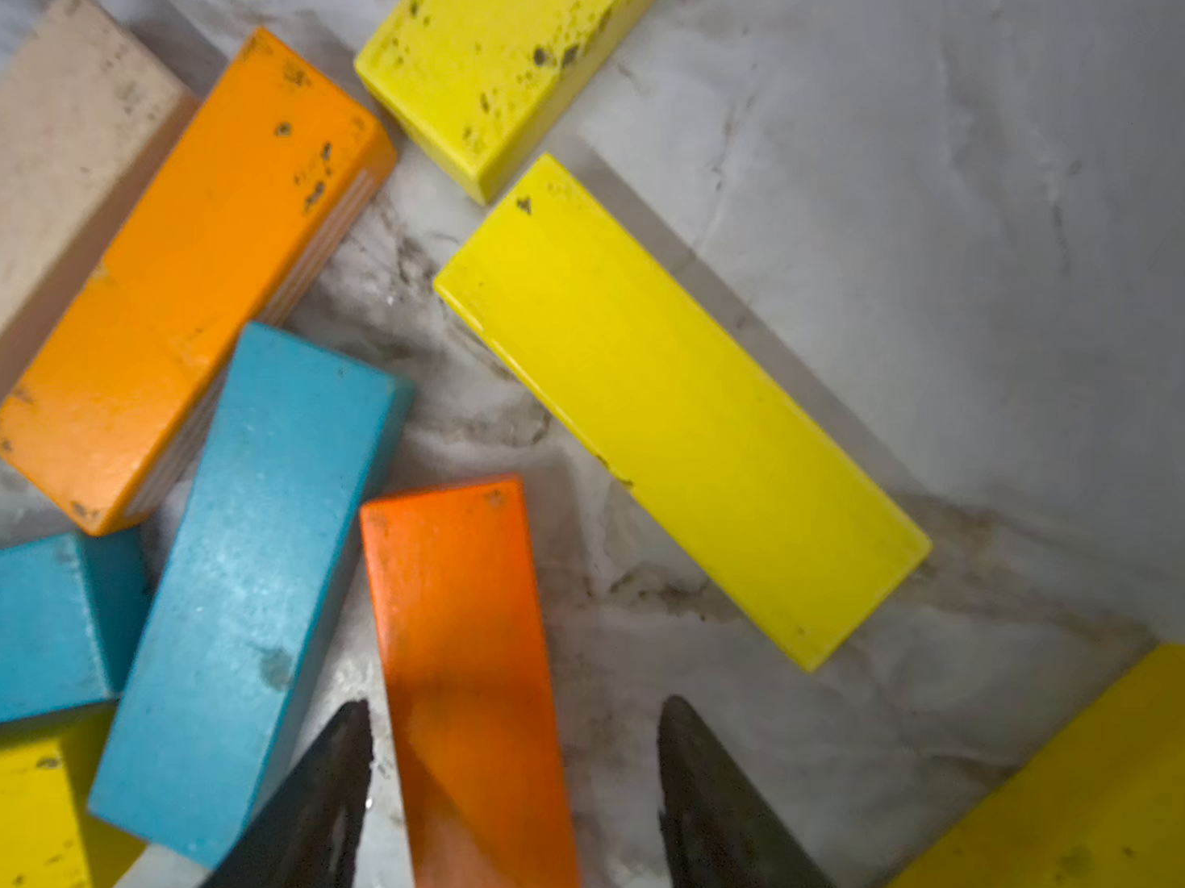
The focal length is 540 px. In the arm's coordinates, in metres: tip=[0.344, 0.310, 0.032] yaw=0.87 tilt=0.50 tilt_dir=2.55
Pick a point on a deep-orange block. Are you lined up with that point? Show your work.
Deep-orange block: pixel (466, 654)
Spot straight below the gripper: (519, 731)
Gap right in the picture ≈ -0.009 m
Gap up in the picture ≈ 0.014 m
Picture right, in the arm's axes = (cos(yaw), sin(yaw)) = (cos(0.87), sin(0.87)) = (0.645, 0.764)
Picture up, in the arm's axes = (-sin(yaw), cos(yaw)) = (-0.764, 0.645)
Move = gap right · picture right + gap up · picture up = -0.009 · (0.645, 0.764) + 0.014 · (-0.764, 0.645) = (-0.017, 0.002) m
New position = tip + move = (0.344, 0.310) + (-0.017, 0.002) = (0.327, 0.312) m
Length of the move = √((-0.017)² + 0.002²) = 0.017 m
Lined up (within 0.02 m)? 0.017 < 0.02, so yes
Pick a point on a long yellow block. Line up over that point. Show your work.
Long yellow block: pixel (673, 410)
Spot straight below the gripper: (519, 731)
Gap right in the picture ≈ 0.026 m
Gap up in the picture ≈ 0.052 m
Picture right, in the arm's axes = (cos(yaw), sin(yaw)) = (cos(0.87), sin(0.87)) = (0.645, 0.764)
Picture up, in the arm's axes = (-sin(yaw), cos(yaw)) = (-0.764, 0.645)
Move = gap right · picture right + gap up · picture up = 0.026 · (0.645, 0.764) + 0.052 · (-0.764, 0.645) = (-0.023, 0.053) m
New position = tip + move = (0.344, 0.310) + (-0.023, 0.053) = (0.321, 0.363) m
Length of the move = √((-0.023)² + 0.053²) = 0.058 m
Lined up to begin with (within 0.02 m)? 0.058 ≥ 0.02, so no
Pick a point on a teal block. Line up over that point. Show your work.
Teal block: pixel (255, 580)
Spot straight below the gripper: (519, 731)
Gap right in the picture ≈ -0.046 m
Gap up in the picture ≈ 0.024 m
Picture right, in the arm's axes = (cos(yaw), sin(yaw)) = (cos(0.87), sin(0.87)) = (0.645, 0.764)
Picture up, in the arm's axes = (-sin(yaw), cos(yaw)) = (-0.764, 0.645)
Move = gap right · picture right + gap up · picture up = -0.046 · (0.645, 0.764) + 0.024 · (-0.764, 0.645) = (-0.048, -0.020) m
New position = tip + move = (0.344, 0.310) + (-0.048, -0.020) = (0.296, 0.290) m
Length of the move = √((-0.048)² + (-0.020)²) = 0.052 m
Lined up to begin with (within 0.02 m)? 0.052 ≥ 0.02, so no
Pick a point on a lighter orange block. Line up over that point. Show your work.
Lighter orange block: pixel (189, 277)
Spot straight below the gripper: (519, 731)
Gap right in the picture ≈ -0.058 m
Gap up in the picture ≈ 0.074 m
Picture right, in the arm's axes = (cos(yaw), sin(yaw)) = (cos(0.87), sin(0.87)) = (0.645, 0.764)
Picture up, in the arm's axes = (-sin(yaw), cos(yaw)) = (-0.764, 0.645)
Move = gap right · picture right + gap up · picture up = -0.058 · (0.645, 0.764) + 0.074 · (-0.764, 0.645) = (-0.094, 0.003) m
New position = tip + move = (0.344, 0.310) + (-0.094, 0.003) = (0.250, 0.313) m
Length of the move = √((-0.094)² + 0.003²) = 0.094 m
Lined up to begin with (within 0.02 m)? 0.094 ≥ 0.02, so no
